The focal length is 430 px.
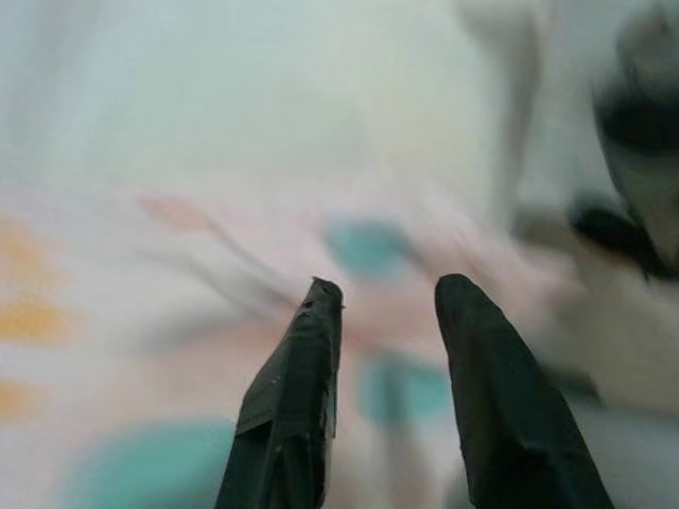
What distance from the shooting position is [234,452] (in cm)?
6.2

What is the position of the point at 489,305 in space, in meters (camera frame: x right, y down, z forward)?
(0.031, 0.011, 0.090)

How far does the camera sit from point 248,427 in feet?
0.21

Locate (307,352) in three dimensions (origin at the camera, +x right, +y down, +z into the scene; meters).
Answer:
(-0.006, 0.017, 0.074)

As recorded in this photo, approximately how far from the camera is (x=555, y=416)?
0.06m

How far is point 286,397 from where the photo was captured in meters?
0.07

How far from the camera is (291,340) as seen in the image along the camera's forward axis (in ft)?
0.24

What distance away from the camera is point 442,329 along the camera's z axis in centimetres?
9.8

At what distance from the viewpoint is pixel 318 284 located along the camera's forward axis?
0.318 feet

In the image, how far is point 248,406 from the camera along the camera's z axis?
6.6cm

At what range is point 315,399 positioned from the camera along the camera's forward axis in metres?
0.07

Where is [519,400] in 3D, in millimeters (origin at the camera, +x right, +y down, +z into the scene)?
(27, 23, 66)
